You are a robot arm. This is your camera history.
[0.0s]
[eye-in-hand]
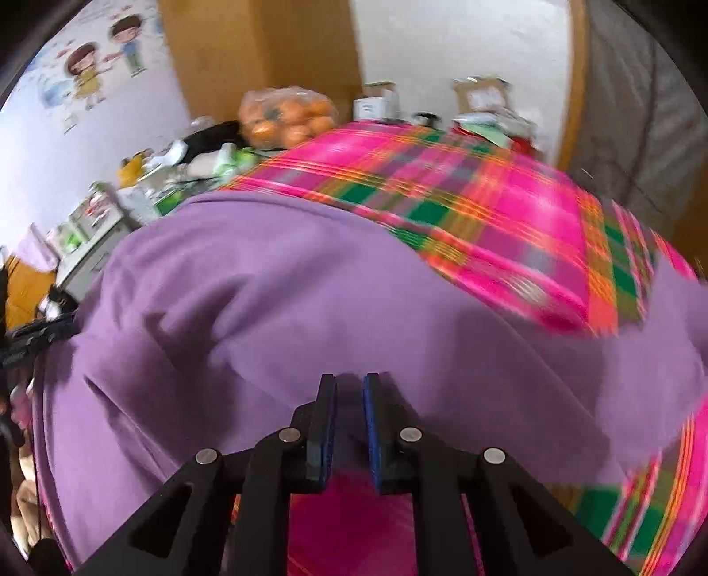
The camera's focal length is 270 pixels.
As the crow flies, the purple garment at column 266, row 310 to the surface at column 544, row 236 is 23.3cm.
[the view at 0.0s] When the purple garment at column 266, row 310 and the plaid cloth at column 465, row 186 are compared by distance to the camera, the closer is the purple garment.
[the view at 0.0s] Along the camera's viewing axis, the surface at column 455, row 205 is 22.2cm out.
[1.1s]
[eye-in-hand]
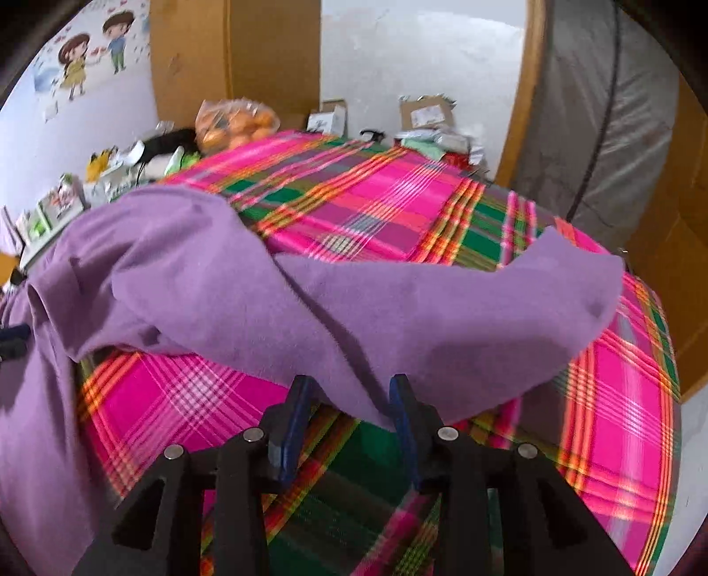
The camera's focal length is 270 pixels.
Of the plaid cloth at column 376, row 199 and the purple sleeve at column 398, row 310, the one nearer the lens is the purple sleeve.
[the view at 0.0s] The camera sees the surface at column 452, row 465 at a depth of 6.2cm.
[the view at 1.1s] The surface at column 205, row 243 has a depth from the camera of 19.0cm.
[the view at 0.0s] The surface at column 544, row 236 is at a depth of 18.9cm.
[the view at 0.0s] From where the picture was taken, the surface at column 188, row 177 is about 64.0cm away.
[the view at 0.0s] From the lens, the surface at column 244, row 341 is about 15.3cm away.
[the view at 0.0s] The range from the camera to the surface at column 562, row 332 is 13.7cm.
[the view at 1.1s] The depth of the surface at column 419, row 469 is 6.3cm.
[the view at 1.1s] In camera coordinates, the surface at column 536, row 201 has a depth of 112.3cm.
